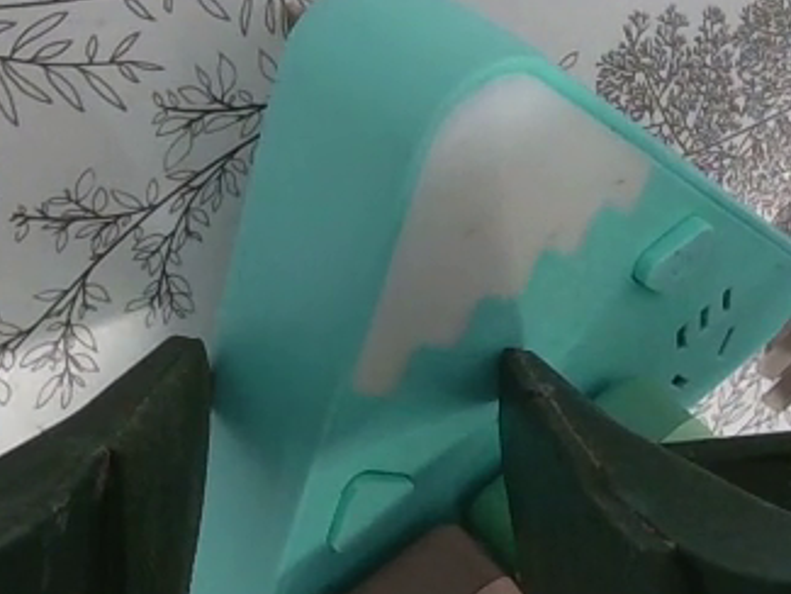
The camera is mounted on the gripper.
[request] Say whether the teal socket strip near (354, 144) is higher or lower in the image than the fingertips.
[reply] Higher.
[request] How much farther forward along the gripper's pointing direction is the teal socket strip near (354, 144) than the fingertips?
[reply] Approximately 0.6 cm.
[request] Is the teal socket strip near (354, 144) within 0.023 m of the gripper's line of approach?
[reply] no
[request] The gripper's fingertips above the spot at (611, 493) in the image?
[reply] Yes.
